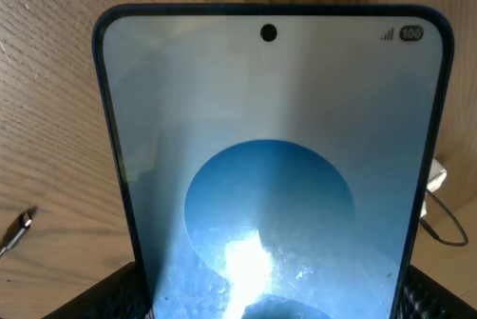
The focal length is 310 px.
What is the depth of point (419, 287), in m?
0.078
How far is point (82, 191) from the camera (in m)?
0.227
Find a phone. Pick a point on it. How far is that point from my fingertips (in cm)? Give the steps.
Where the fingertips would meet: pixel (270, 281), depth ≈ 9.5 cm
Phone: pixel (273, 101), depth ≈ 6.9 cm
Ahead = object depth - fingertip depth = 6.9 - 9.5 = -2.6 cm
Right of the fingertips ≈ 0.1 cm
Down from the fingertips ≈ -4.9 cm
Straight-line distance = √(ahead² + right² + down²) = √((-2.6)² + 0.1² + (-4.9)²) = 5.5 cm
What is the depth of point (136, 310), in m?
0.086
